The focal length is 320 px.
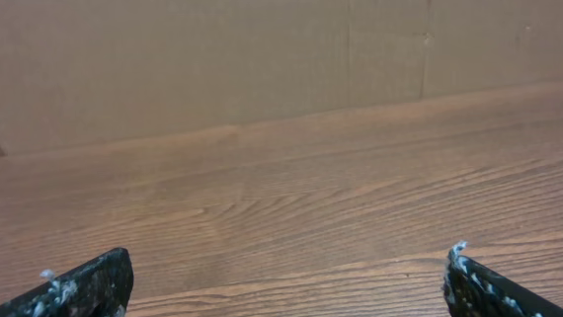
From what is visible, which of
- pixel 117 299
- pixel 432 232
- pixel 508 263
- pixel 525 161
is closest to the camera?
pixel 117 299

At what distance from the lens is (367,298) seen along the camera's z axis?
0.875 ft

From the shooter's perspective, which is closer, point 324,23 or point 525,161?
point 525,161

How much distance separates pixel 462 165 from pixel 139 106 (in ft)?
1.776

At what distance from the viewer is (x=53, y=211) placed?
440 mm

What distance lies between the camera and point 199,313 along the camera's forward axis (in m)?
0.277

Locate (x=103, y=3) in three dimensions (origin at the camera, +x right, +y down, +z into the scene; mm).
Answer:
(-282, -246, 512)

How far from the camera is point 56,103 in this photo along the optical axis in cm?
58.4

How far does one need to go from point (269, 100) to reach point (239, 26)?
14.0 cm

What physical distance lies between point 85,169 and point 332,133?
1.352 ft

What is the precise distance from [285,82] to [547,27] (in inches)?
19.75

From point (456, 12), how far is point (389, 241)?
46.2 centimetres

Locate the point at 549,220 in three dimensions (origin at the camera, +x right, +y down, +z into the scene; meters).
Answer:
(0.270, 0.063, 0.310)

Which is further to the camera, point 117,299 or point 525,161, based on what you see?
point 525,161

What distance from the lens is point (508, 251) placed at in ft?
0.939

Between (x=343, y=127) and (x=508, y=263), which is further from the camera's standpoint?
(x=343, y=127)

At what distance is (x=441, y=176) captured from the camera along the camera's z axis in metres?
0.397

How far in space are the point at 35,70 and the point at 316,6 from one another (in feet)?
1.610

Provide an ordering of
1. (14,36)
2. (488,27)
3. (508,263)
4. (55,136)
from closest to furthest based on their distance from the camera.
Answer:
(508,263)
(14,36)
(488,27)
(55,136)

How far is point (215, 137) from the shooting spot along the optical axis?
0.576 m

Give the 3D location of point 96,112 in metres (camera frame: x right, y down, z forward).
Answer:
(-0.339, -0.085, 0.596)

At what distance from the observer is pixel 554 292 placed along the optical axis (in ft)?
0.813

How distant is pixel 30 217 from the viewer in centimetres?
43.6
